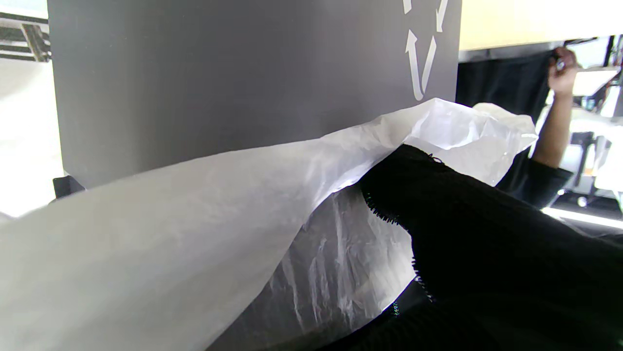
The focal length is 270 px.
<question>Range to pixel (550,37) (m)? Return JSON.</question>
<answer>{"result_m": 0.616}</answer>
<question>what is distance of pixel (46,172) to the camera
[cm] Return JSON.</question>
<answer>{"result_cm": 28.0}</answer>
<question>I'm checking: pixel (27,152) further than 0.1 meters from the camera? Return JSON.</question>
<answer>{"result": true}</answer>
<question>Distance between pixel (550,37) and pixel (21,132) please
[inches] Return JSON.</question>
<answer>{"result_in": 38.7}</answer>
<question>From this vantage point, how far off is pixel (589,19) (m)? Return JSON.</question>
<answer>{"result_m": 0.499}</answer>
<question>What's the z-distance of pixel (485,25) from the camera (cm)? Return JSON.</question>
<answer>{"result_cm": 56.3}</answer>
